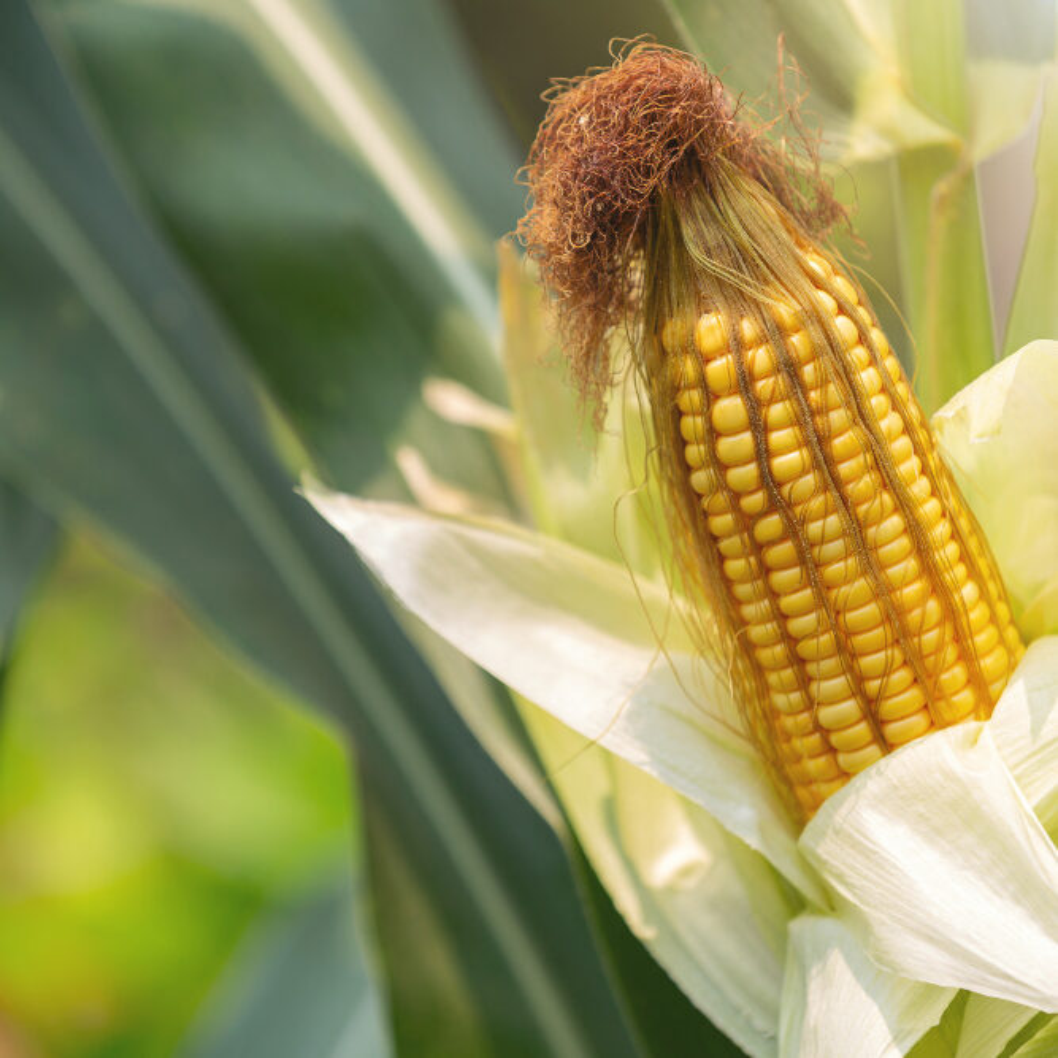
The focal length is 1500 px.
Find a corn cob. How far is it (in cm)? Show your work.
Location: (766, 419)
Edge pixels: (608, 70), (906, 743)
Size in the image = sqrt((906 - 608)^2 + (743 - 70)^2) = 736 px
Physical size: about 14.5 cm
Depth = focal length * physical size / size in the image = 1500 * 14.5 / 736 = 29.6 cm
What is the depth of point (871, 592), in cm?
29.8
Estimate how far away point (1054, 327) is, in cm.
31.3
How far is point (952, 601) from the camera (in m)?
0.303
